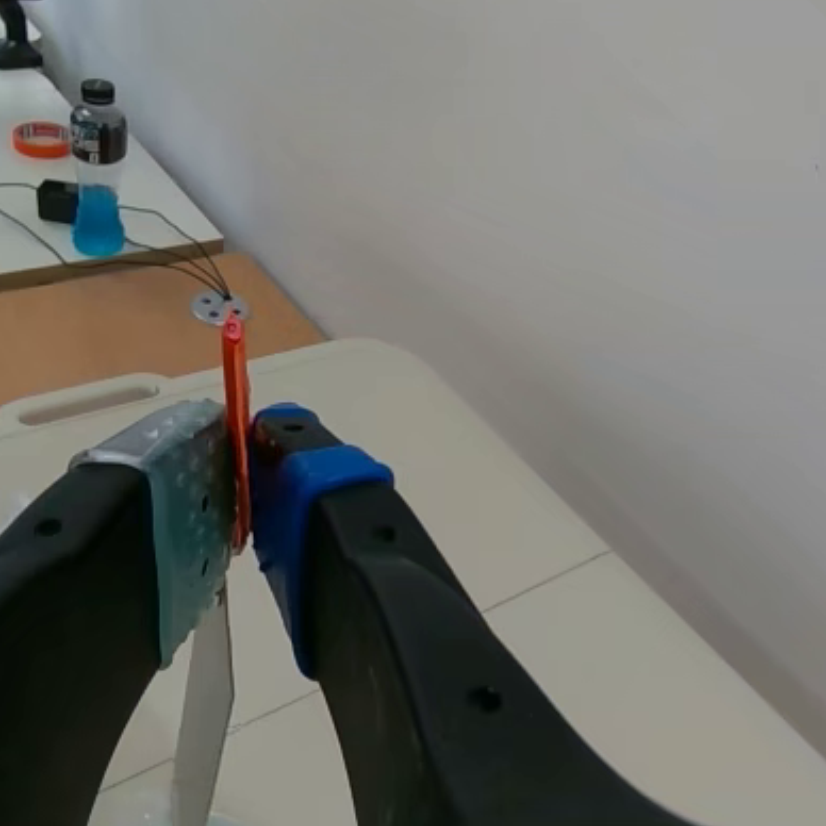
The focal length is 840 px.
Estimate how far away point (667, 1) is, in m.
0.61
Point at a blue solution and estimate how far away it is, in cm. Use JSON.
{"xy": [98, 230], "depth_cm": 112.1}
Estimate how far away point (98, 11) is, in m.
1.41
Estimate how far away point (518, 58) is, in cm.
73.0
